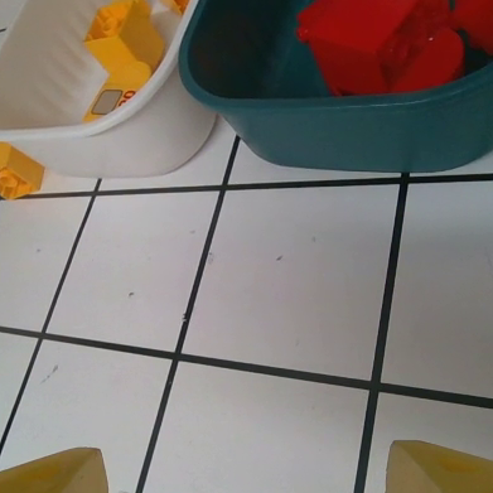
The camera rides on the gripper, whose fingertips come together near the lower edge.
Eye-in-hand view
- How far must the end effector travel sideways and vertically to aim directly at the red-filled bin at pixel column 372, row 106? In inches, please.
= right by 1.9 / up by 2.0
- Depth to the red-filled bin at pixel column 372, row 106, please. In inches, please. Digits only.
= 7.1
